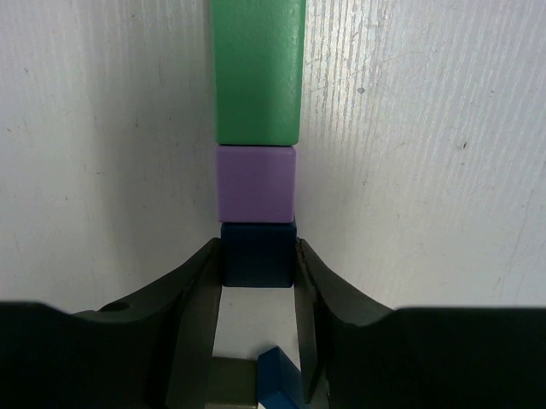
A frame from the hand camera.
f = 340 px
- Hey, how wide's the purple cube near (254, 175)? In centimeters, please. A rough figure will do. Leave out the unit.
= 3
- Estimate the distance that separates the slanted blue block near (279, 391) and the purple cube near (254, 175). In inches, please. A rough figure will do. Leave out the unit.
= 5
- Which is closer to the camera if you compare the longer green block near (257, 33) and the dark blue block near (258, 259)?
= longer green block
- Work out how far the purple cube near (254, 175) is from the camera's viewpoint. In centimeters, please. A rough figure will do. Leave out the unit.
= 12
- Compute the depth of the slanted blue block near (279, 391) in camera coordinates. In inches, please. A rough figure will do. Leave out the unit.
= 7
